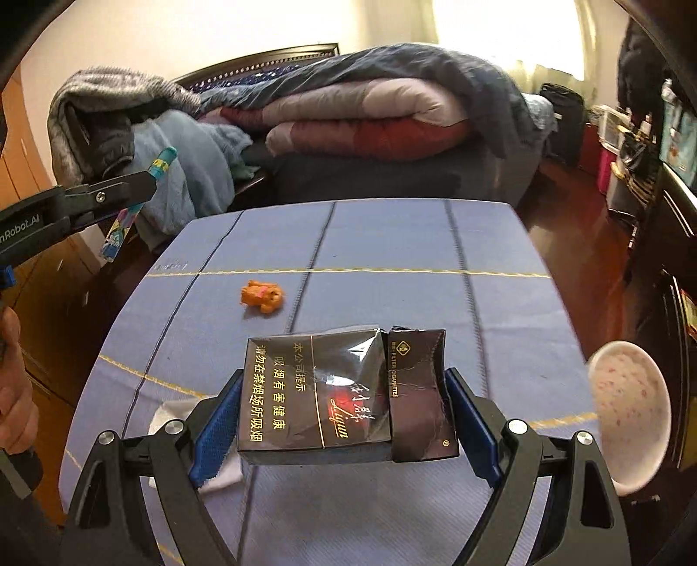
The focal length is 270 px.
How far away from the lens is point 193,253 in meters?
0.362

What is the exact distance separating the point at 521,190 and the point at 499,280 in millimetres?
961

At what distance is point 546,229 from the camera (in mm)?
1012

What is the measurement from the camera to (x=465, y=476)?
132mm

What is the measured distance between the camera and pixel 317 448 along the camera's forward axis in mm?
80

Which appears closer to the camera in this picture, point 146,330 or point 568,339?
point 568,339

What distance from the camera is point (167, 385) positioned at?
0.212 meters

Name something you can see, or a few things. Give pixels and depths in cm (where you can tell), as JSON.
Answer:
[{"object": "crumpled white tissue", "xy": [167, 412], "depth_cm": 16.0}, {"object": "crumpled black cigarette pack", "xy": [344, 396], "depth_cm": 9.2}, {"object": "small orange toy", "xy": [262, 296], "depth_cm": 24.4}, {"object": "pink speckled bowl", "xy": [627, 414]}]

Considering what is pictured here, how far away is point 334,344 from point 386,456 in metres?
0.049

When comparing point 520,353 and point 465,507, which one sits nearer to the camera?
point 465,507

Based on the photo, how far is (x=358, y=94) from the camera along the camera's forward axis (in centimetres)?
39.4

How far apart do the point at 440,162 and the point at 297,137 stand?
0.360 m

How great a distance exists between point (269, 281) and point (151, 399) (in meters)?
0.182

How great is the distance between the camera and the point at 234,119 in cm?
75.1

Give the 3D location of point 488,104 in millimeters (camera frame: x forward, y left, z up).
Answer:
(289, -226, 306)

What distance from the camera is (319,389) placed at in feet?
0.310

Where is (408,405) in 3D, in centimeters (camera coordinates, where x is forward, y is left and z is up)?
(8.9, -2.3, -3.8)

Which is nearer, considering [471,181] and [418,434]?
[418,434]
